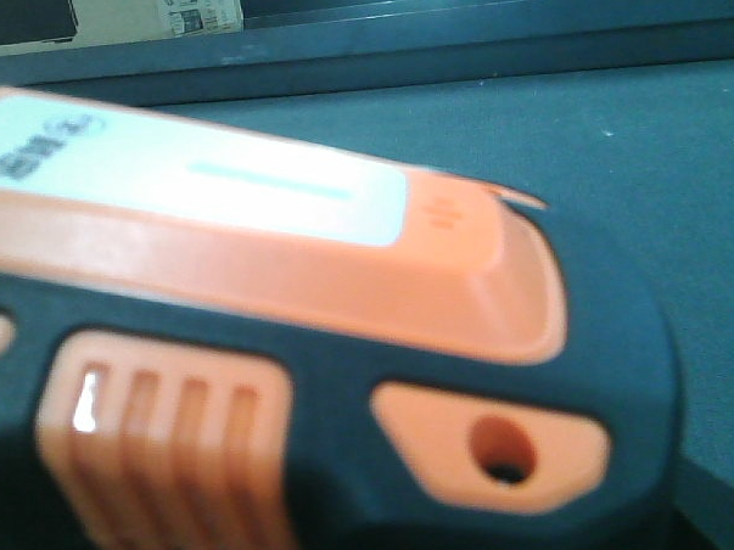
The point at (516, 49) or the point at (20, 146): which one is farther away from the camera? -> point at (516, 49)
how far apart the point at (402, 104) and the point at (516, 49)
Answer in mm. Digits only. -> 137
What's the distance between the point at (20, 146) and the point at (419, 117)? Answer in mm. Digits only. -> 560
What's the camera's distance to the point at (682, 133)? Answer in mm. Digits only. -> 489
Measure how far the point at (343, 175) and the point at (99, 164) are from each other. Answer in mm. Digits only. -> 28
How much larger is the depth of the point at (402, 104) than that of the point at (343, 175)? Answer in mm. Digits only. -> 564
Checking: how far is the point at (419, 117) from my camera right now? Answer in mm. Digits only. -> 603
What's the distance to the point at (99, 164) from the camera position? Answer in mm. Digits only. -> 70
